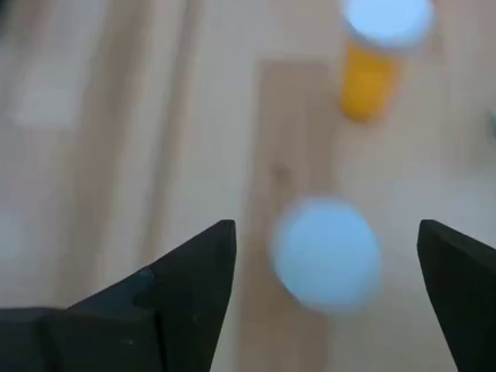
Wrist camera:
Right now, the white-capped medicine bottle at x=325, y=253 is 0.019m from the gripper tips.
